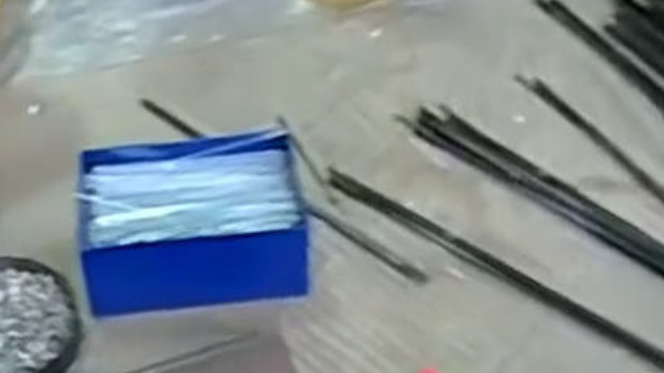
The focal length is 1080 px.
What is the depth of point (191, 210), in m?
0.519
